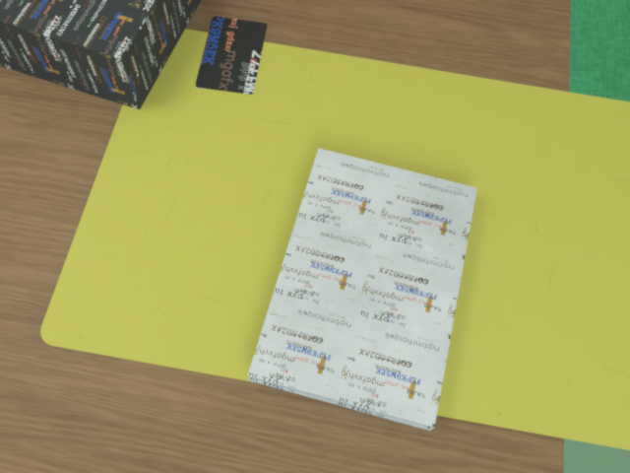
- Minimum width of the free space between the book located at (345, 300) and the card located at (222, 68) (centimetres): 9 cm
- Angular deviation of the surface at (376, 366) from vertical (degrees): 90°
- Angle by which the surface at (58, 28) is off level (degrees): 0°
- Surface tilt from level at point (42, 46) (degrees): 90°
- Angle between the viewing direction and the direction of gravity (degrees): 25°
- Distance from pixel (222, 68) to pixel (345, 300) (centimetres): 25 cm
